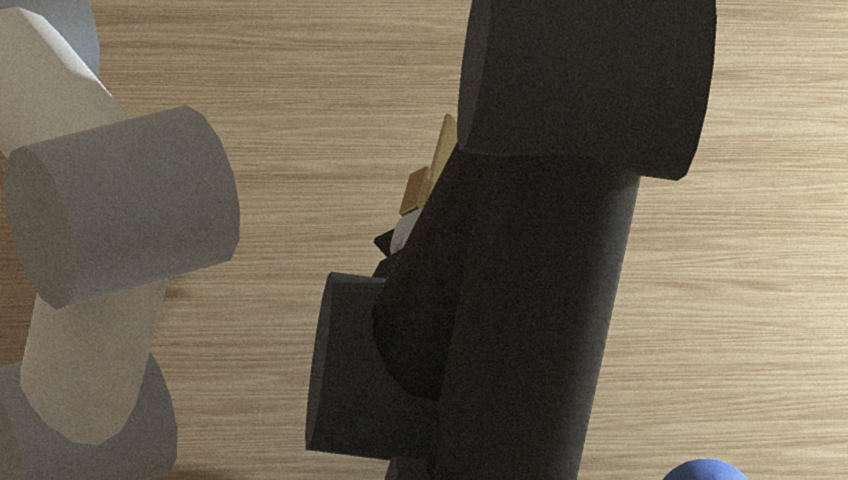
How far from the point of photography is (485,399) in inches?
67.63

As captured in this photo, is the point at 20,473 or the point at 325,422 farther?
the point at 325,422

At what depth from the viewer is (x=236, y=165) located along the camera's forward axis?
2.16 meters

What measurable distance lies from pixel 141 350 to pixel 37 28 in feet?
0.64

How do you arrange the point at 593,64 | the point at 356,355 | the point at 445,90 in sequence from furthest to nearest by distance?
the point at 445,90
the point at 356,355
the point at 593,64

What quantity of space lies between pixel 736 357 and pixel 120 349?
1.986 feet

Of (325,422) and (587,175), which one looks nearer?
(587,175)

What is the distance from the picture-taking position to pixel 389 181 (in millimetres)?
2173

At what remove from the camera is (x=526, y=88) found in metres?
1.62

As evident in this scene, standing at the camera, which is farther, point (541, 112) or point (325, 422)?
point (325, 422)

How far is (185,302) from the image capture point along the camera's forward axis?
6.757ft

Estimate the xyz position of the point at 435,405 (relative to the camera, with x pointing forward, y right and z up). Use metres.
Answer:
(1.856, 0.007, -0.096)

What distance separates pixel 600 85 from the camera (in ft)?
5.32

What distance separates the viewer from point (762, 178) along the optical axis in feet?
7.34

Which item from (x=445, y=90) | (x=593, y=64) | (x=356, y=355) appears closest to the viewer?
(x=593, y=64)

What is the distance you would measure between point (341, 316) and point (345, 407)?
0.05 metres

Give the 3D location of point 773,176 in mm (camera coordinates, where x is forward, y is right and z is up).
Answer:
(2242, 245, 45)

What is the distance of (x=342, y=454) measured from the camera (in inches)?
75.02

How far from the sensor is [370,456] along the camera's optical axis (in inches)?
74.41

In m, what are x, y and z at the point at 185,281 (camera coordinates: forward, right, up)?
(2.073, -0.155, -0.027)

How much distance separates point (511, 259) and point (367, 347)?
7.63 inches

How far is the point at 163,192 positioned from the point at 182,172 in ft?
0.05

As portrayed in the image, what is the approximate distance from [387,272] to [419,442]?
117 millimetres
